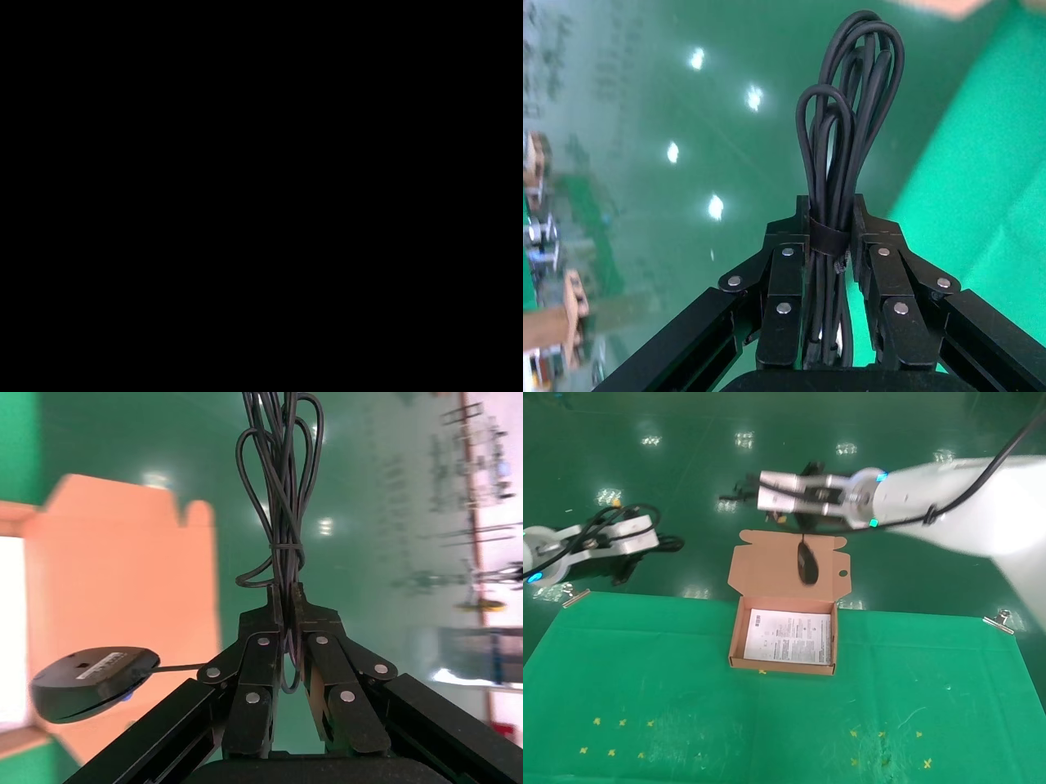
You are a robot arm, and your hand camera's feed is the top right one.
| estimated depth of the spot at pixel x=793, y=307 | 0.09 m |
| the spot at pixel x=789, y=227 distance to camera | 0.14 m |
| camera range to the spot at pixel x=819, y=276 | 0.15 m |
